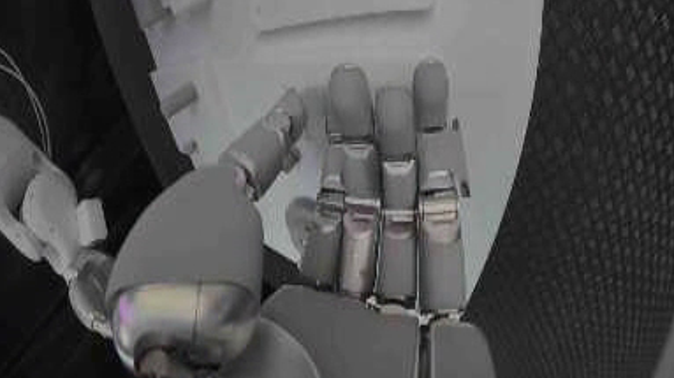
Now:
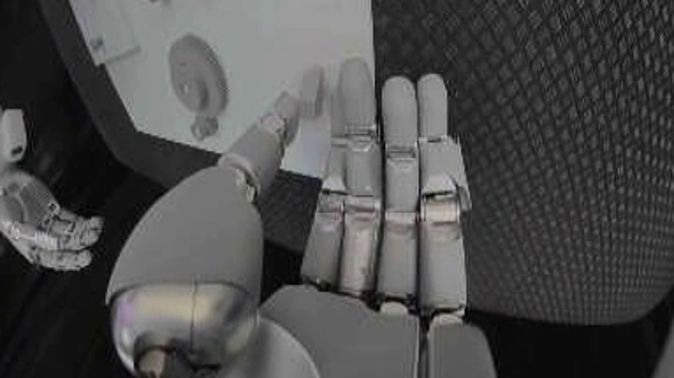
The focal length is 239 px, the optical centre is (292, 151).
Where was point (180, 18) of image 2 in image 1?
[306, 184]
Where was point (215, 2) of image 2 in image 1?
hidden
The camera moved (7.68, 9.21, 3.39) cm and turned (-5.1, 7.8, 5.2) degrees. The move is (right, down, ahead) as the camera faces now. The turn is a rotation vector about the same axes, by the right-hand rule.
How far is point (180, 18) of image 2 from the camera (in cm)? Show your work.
Match in image 1: (306, 184)
Lens distortion: too large to triangulate
Depth by eye ≈ 17.2 cm
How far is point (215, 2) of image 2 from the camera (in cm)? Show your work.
Match in image 1: hidden, so can't triangulate
Depth by eye ≈ 15.0 cm
